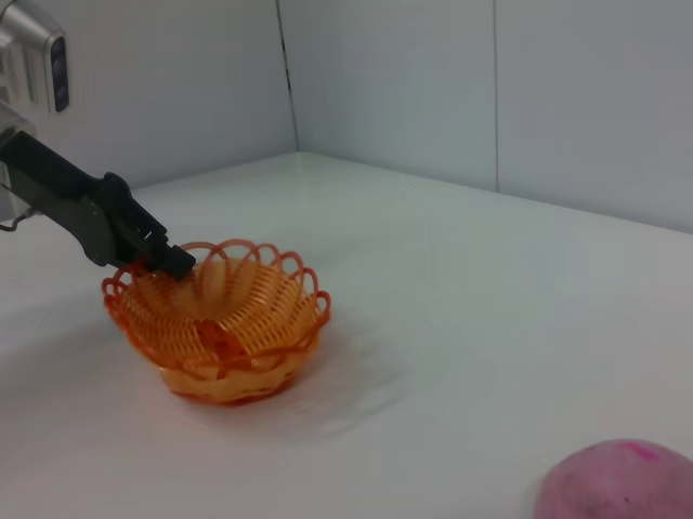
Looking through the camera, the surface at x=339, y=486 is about 288 mm away.
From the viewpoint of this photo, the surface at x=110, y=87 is 813 mm away.
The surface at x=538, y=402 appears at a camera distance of 328 mm.
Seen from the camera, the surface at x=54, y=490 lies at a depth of 307 mm.
